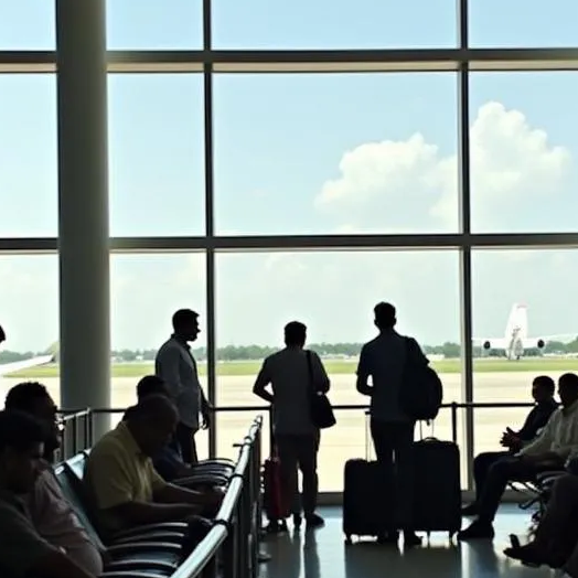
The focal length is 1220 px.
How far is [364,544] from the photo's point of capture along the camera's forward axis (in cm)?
915

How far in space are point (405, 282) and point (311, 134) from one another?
6.08ft

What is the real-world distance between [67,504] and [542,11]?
385 inches

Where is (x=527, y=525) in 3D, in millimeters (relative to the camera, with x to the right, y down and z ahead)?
(2023, 2004, 10267)

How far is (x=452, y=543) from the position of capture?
359 inches

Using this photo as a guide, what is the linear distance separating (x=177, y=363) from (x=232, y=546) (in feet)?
18.1

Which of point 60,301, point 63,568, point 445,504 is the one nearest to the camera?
point 63,568

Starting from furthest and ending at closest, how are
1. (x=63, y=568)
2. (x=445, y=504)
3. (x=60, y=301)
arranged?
(x=60, y=301) > (x=445, y=504) > (x=63, y=568)

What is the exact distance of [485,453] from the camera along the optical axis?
10282mm

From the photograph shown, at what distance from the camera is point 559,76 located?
12983 mm

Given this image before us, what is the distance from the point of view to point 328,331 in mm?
12887

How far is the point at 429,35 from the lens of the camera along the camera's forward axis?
1280 centimetres

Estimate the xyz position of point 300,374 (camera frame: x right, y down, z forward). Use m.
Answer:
(0.09, 0.69, 9.82)

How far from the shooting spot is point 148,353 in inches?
505

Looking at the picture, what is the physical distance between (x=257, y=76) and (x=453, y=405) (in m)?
4.09

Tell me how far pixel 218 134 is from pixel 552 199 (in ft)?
11.6

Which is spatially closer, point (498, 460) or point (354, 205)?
point (498, 460)

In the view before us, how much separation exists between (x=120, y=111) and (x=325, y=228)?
245 centimetres

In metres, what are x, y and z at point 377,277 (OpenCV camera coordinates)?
(0.94, -0.12, 12.91)

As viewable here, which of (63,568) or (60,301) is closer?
(63,568)

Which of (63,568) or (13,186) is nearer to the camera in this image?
(63,568)

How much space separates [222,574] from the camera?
398 centimetres

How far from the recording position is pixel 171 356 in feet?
30.1
